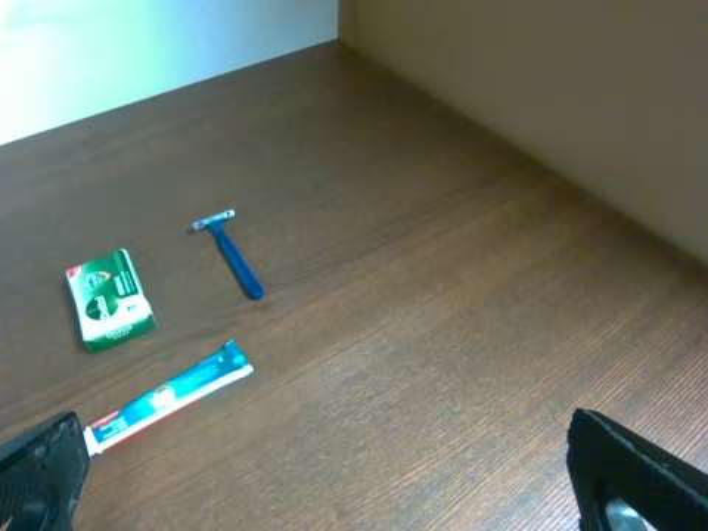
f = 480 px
If one arm comes in from the left edge of the photo and another from the right, which arm is nearer to the green packet seen at (114, 310), left or right?
Answer:
left
If I put my fingers on the left side of the toothpaste tube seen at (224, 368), from the camera's view, are they between the toothpaste tube and the green packet seen at (114, 310)?
Answer:
yes
Splitting the image down the middle, would the left piece hold more or less of the toothpaste tube than the right piece?
Answer:
more
